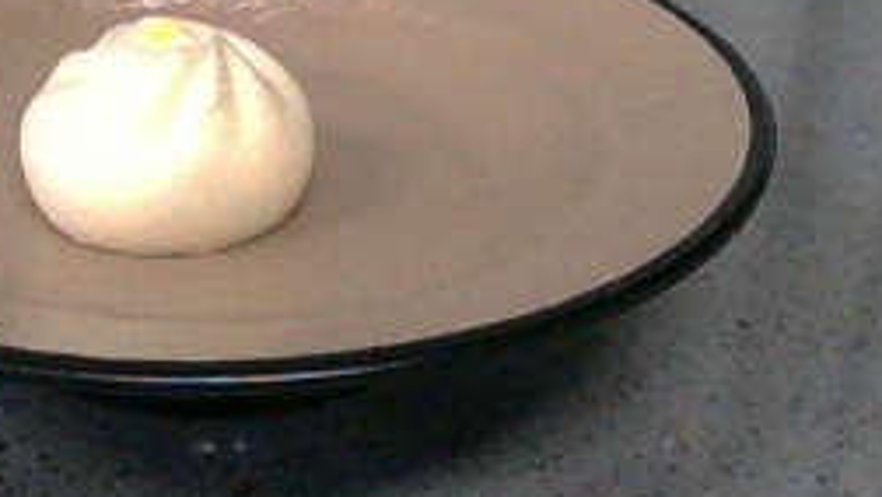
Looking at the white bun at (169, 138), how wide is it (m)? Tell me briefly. The breadth of the white bun at (169, 138) is about 0.058 m.
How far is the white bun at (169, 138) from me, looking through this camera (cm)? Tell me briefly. The distance between the lens and the white bun at (169, 138) is 25.7 cm.
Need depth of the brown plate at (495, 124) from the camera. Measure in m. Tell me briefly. The range from the camera to the brown plate at (495, 124) is 0.317 m.
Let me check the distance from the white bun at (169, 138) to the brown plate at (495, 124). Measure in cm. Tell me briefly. Straight-line distance, the white bun at (169, 138) to the brown plate at (495, 124): 9.2 cm.
